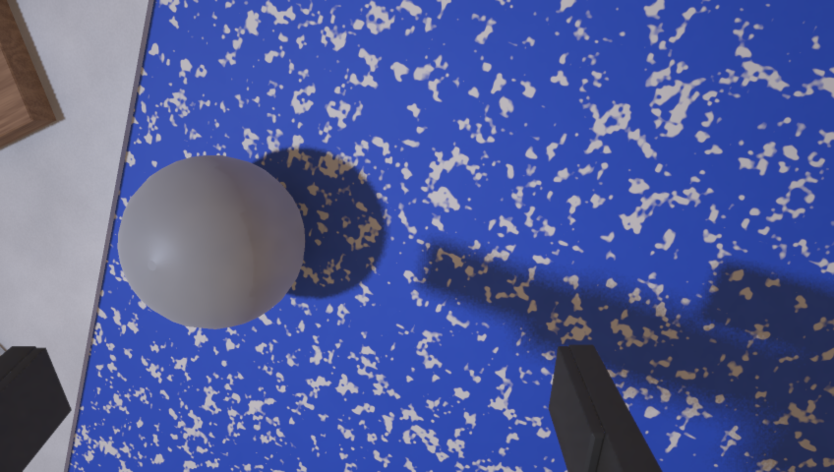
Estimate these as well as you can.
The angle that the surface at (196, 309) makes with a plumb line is 53°.
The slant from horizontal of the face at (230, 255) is 47°.
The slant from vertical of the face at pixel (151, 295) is 67°.
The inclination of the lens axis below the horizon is 69°.
